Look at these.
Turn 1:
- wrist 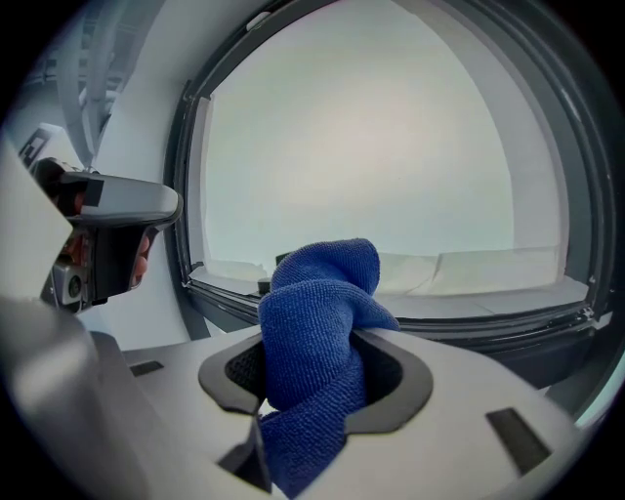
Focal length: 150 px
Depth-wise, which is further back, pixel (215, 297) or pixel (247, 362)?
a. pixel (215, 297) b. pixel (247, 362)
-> a.
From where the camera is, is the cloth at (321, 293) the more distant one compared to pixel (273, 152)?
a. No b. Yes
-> a.
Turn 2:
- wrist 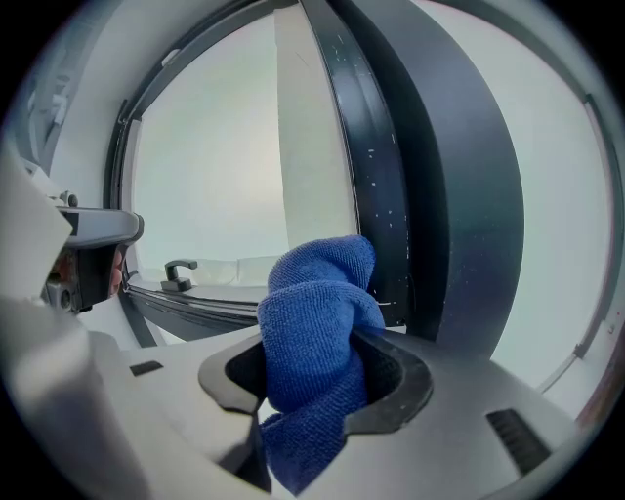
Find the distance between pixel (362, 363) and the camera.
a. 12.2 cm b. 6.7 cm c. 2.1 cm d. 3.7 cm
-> b.
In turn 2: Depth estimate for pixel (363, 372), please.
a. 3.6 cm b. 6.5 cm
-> b.
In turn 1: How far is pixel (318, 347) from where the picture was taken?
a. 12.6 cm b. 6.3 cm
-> b.
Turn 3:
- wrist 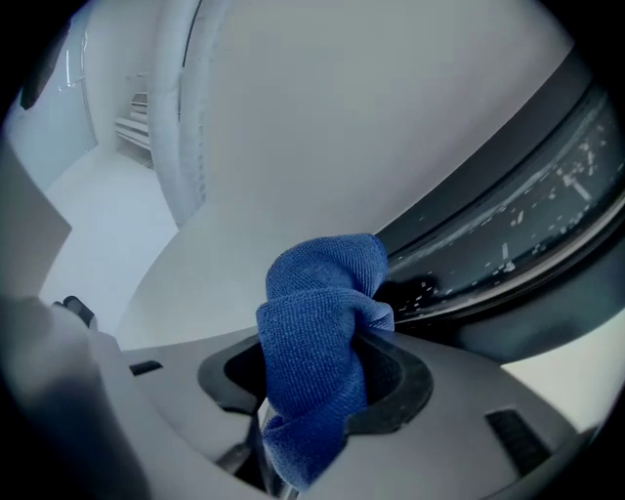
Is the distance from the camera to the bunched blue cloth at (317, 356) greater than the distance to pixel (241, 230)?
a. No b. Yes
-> a.
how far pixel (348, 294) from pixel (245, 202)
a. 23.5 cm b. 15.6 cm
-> a.
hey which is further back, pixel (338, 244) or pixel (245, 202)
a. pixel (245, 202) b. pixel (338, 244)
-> a.
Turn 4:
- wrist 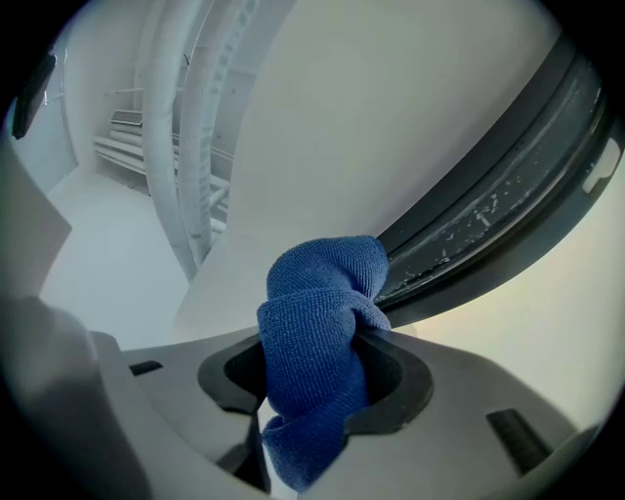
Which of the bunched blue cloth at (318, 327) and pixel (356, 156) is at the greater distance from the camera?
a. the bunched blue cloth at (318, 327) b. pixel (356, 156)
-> b.
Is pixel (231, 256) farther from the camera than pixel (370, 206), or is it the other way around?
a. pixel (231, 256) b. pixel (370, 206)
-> a.
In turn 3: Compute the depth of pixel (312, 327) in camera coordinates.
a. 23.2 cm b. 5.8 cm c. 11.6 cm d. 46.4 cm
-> b.
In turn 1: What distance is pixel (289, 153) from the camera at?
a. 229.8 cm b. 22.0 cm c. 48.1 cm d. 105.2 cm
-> b.
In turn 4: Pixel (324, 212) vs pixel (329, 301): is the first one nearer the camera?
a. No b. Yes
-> a.
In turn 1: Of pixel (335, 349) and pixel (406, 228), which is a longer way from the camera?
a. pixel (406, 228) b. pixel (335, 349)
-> a.
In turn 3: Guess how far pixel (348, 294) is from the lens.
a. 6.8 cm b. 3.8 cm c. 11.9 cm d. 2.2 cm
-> a.
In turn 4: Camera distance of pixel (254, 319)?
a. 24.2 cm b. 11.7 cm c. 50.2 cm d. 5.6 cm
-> a.
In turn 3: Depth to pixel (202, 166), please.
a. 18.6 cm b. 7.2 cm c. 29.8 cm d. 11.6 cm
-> a.
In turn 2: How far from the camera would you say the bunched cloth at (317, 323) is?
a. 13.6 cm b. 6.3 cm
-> b.
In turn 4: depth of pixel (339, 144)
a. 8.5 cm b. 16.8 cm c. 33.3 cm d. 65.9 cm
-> b.
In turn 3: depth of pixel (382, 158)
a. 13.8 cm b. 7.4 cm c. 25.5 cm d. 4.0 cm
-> a.
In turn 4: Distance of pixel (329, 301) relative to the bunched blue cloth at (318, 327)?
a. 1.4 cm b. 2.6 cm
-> a.
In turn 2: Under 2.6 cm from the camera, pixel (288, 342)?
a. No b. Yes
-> a.
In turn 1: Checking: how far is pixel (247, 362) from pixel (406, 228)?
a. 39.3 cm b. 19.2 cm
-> b.
